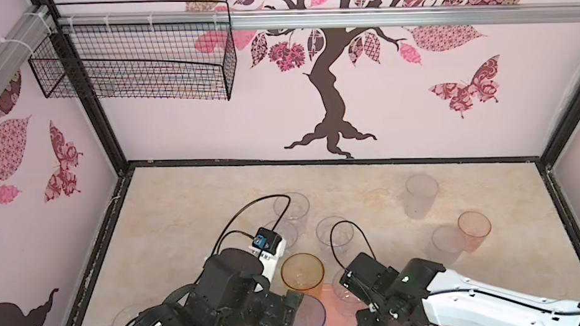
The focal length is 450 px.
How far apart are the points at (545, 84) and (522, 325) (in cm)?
84.2
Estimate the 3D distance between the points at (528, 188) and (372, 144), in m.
0.425
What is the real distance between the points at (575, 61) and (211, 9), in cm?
85.8
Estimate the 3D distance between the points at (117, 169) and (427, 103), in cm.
85.2
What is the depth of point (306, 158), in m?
1.252
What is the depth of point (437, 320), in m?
0.589
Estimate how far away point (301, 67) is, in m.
1.062
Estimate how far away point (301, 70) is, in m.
1.072
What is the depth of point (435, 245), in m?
0.971
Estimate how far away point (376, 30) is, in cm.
99.9
